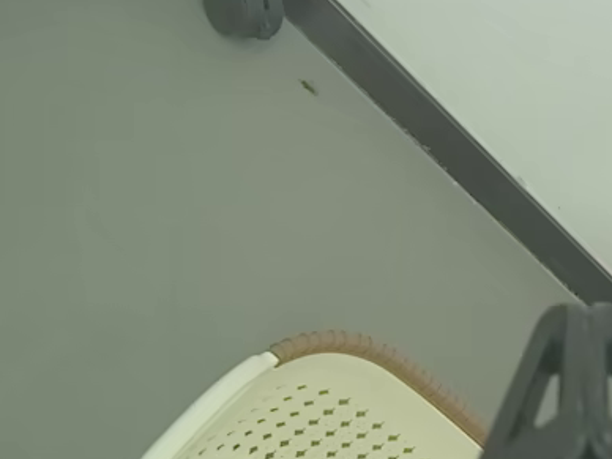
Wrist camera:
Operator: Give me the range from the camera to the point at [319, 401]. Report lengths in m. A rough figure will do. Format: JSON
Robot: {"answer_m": 0.47}
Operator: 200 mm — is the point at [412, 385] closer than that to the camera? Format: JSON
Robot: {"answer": false}
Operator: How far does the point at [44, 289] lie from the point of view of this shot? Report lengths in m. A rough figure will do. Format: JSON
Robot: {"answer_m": 0.53}
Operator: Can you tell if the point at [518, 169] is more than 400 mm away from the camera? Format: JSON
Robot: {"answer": true}
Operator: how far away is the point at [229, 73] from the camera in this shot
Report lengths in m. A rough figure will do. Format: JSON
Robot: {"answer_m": 0.69}
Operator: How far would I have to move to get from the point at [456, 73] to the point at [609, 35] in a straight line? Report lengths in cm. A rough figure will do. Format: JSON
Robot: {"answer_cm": 15}
